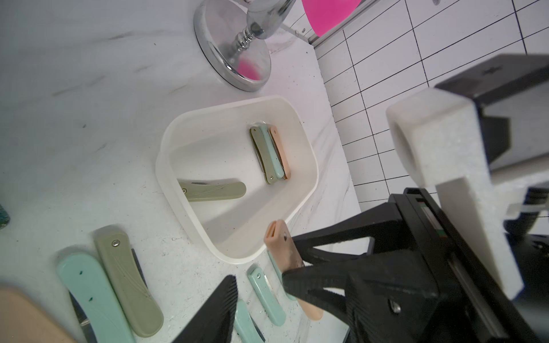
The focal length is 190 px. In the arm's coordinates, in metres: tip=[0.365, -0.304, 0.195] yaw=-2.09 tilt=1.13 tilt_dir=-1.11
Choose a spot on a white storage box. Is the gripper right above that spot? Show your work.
White storage box: pixel (213, 149)
Spot straight below the gripper: (284, 281)
Offset right in the image ≈ 0.040 m, after correcting for the viewing angle (in raw pixels, the point is left of the landing spot)
Offset up in the image ≈ 0.146 m
Image right, in the arm's axes = (cos(yaw), sin(yaw)) = (cos(-2.09), sin(-2.09)) = (-0.496, -0.868)
Image up, in the arm's axes = (-sin(yaw), cos(yaw)) = (0.868, -0.496)
Move = offset right × image right + offset up × image up = 0.040 × (-0.496, -0.868) + 0.146 × (0.868, -0.496) = (0.107, -0.107) m
New position = tip + move = (0.365, -0.304) + (0.107, -0.107) = (0.472, -0.411) m
Length of the move = √(0.107² + (-0.107)²) = 0.151 m
Lined up (within 0.02 m)? 0.151 ≥ 0.02, so no
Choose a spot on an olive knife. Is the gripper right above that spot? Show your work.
Olive knife: pixel (213, 192)
Spot straight below the gripper: (284, 281)
Offset right in the image ≈ 0.047 m, after correcting for the viewing angle (in raw pixels, the point is left of the landing spot)
Offset up in the image ≈ 0.085 m
Image right, in the arm's axes = (cos(yaw), sin(yaw)) = (cos(-2.09), sin(-2.09)) = (-0.496, -0.868)
Image up, in the arm's axes = (-sin(yaw), cos(yaw)) = (0.868, -0.496)
Move = offset right × image right + offset up × image up = 0.047 × (-0.496, -0.868) + 0.085 × (0.868, -0.496) = (0.050, -0.083) m
New position = tip + move = (0.365, -0.304) + (0.050, -0.083) = (0.415, -0.387) m
Length of the move = √(0.050² + (-0.083)²) = 0.097 m
Lined up (within 0.02 m)? 0.097 ≥ 0.02, so no
